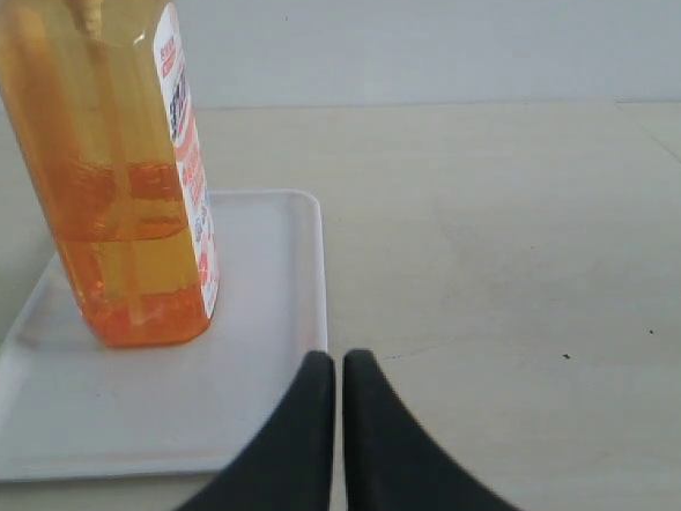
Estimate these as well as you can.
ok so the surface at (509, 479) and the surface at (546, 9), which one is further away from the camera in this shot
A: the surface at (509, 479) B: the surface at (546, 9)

B

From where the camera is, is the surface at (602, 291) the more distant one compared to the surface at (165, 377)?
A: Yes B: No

A

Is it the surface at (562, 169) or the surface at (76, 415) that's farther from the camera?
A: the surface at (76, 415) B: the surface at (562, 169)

B

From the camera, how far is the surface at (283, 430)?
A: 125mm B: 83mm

B

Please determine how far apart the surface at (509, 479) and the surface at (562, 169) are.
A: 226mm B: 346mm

B

